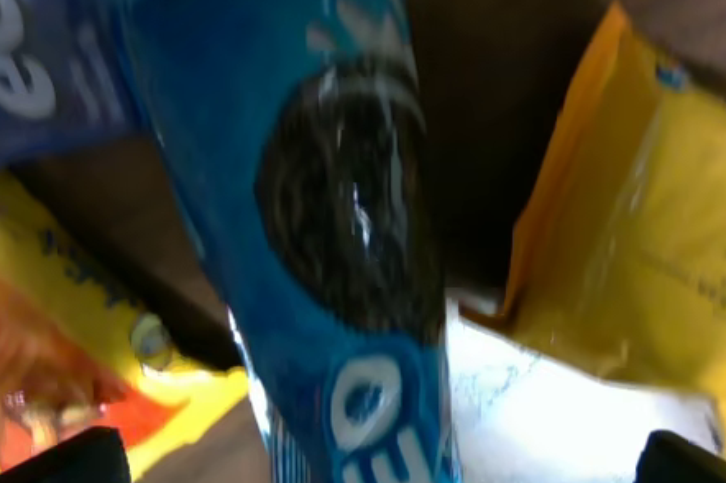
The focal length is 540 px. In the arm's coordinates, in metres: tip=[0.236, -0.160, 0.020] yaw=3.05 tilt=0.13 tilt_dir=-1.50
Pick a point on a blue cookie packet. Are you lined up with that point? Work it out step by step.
Blue cookie packet: at (2, 45)
Where the gripper would land: (372, 457)
Gap right in the image ≈ -0.058 m
Gap up in the image ≈ 0.068 m
Image right, in the arm's axes = (cos(yaw), sin(yaw)) = (cos(3.05), sin(3.05)) = (-0.996, 0.091)
Image up, in the arm's axes = (-sin(yaw), cos(yaw)) = (-0.091, -0.996)
Move = gap right * image right + gap up * image up = -0.058 * (-0.996, 0.091) + 0.068 * (-0.091, -0.996) = (0.052, -0.073) m
Target = tip + move = (0.236, -0.160) + (0.052, -0.073) = (0.288, -0.233) m
Distance to move = sqrt(0.052^2 + (-0.073)^2) = 0.090 m
Lined up (within 0.02 m)? 0.090 >= 0.02, so no
